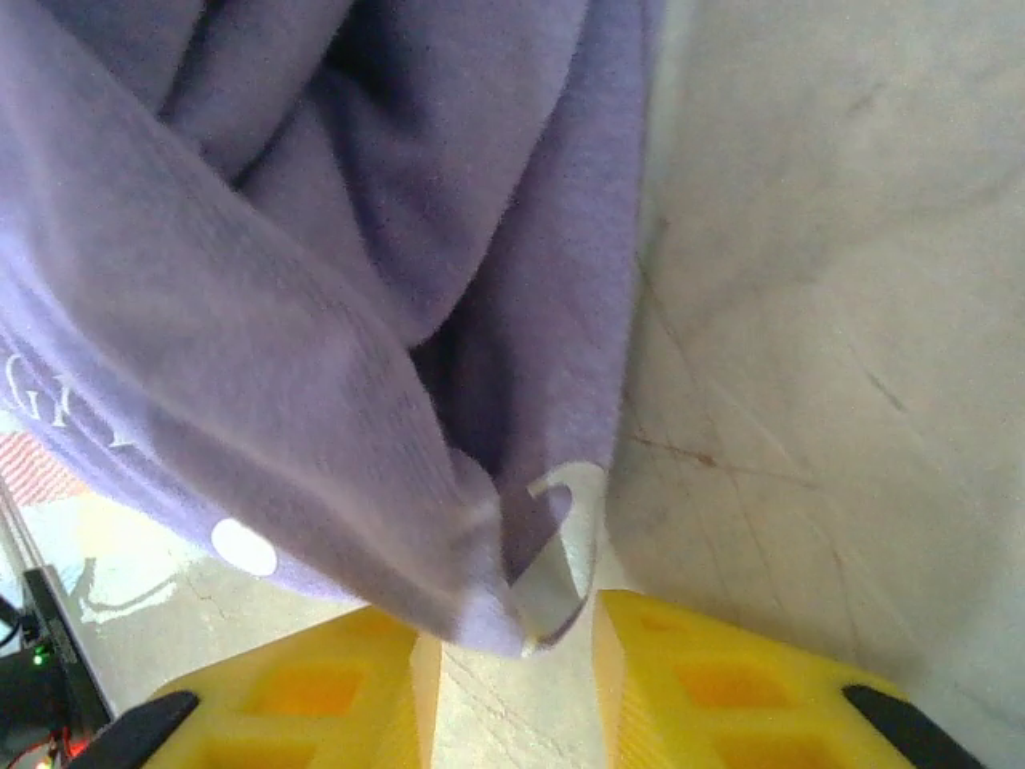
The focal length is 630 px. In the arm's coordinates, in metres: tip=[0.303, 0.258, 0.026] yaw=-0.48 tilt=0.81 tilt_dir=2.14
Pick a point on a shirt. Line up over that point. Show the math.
Shirt: pixel (321, 321)
Going straight down, the gripper lands at: (515, 624)
Offset right in the picture ≈ -0.002 m
Offset up in the picture ≈ 0.044 m
Picture right, in the arm's axes = (cos(yaw), sin(yaw)) = (cos(-0.48), sin(-0.48)) = (0.887, -0.462)
Picture up, in the arm's axes = (-sin(yaw), cos(yaw)) = (0.462, 0.887)
Move = offset right × picture right + offset up × picture up = -0.002 × (0.887, -0.462) + 0.044 × (0.462, 0.887) = (0.019, 0.040) m
Goal = tip + move = (0.303, 0.258) + (0.019, 0.040) = (0.322, 0.298) m
Distance to move = √(0.019² + 0.040²) = 0.044 m
Lined up already (within 0.02 m)? 0.044 ≥ 0.02, so no
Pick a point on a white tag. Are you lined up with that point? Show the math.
White tag: pixel (553, 561)
Going straight down, the gripper lands at: (515, 624)
Offset right in the picture ≈ 0.004 m
Offset up in the picture ≈ 0.010 m
Picture right, in the arm's axes = (cos(yaw), sin(yaw)) = (cos(-0.48), sin(-0.48)) = (0.887, -0.462)
Picture up, in the arm's axes = (-sin(yaw), cos(yaw)) = (0.462, 0.887)
Move = offset right × picture right + offset up × picture up = 0.004 × (0.887, -0.462) + 0.010 × (0.462, 0.887) = (0.008, 0.007) m
Goal = tip + move = (0.303, 0.258) + (0.008, 0.007) = (0.311, 0.265) m
Distance to move = √(0.008² + 0.007²) = 0.011 m
Lined up (within 0.02 m)? 0.011 < 0.02, so yes
